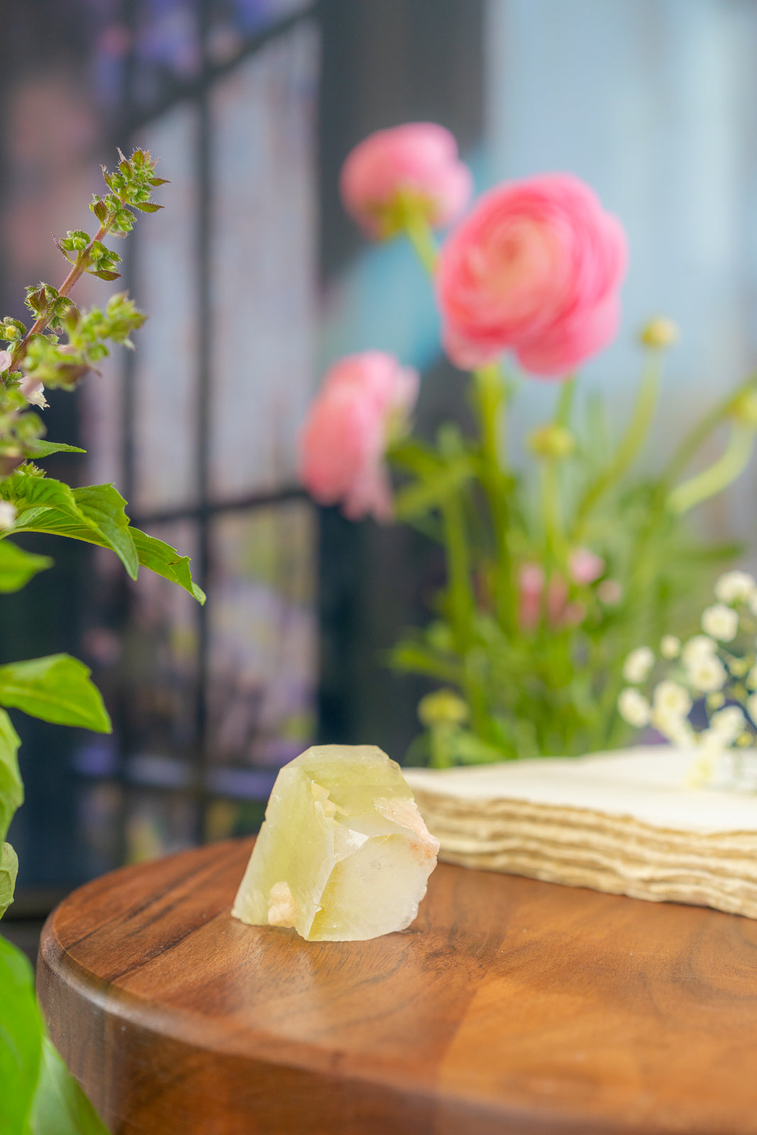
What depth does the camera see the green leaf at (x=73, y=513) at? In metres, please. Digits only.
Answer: 0.249
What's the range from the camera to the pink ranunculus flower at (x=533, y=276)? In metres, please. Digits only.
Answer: 0.466
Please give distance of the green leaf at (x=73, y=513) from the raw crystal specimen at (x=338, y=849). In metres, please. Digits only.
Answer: 0.082
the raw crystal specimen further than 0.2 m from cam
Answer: Yes.
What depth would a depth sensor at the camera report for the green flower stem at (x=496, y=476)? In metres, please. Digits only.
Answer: 0.510
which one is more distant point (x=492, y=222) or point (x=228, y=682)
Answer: point (x=228, y=682)
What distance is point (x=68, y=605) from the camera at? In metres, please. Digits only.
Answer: 0.586
